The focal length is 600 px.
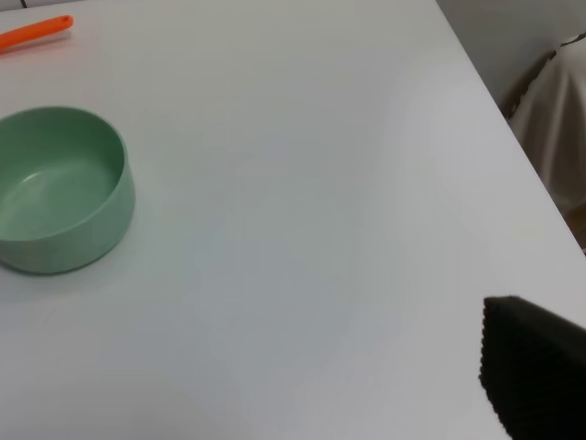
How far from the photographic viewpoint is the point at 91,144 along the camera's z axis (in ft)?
1.488

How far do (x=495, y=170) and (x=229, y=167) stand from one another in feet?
0.708

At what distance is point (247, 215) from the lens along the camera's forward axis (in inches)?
18.02

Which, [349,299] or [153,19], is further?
[153,19]

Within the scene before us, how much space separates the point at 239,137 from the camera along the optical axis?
51.0 cm

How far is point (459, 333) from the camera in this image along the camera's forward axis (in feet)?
1.307

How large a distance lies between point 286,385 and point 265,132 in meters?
0.227

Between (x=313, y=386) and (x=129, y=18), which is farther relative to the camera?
(x=129, y=18)

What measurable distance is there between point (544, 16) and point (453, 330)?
58.6 cm

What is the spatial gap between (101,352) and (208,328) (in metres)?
0.069

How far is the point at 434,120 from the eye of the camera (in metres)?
0.526

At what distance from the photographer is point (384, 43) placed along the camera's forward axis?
0.593 m

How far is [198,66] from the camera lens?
1.862 feet

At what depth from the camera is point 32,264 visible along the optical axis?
391mm

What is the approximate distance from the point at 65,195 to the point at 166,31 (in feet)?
0.763

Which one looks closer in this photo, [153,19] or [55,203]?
[55,203]

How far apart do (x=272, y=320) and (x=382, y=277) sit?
3.36 inches

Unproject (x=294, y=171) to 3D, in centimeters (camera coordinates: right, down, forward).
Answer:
(0.2, -3.9, 48.7)

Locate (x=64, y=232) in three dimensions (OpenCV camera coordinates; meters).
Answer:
(-0.142, 0.008, 0.372)

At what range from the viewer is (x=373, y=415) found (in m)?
0.364

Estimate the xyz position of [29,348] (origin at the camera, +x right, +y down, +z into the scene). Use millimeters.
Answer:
(-168, 82, 384)
